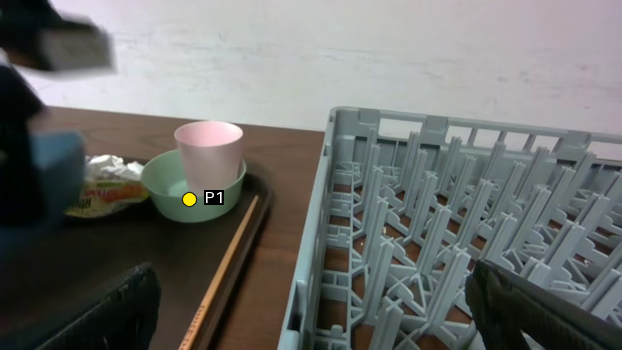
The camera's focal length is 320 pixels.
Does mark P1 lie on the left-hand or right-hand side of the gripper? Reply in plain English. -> It's left for mark P1.
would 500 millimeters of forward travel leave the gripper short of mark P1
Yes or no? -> no
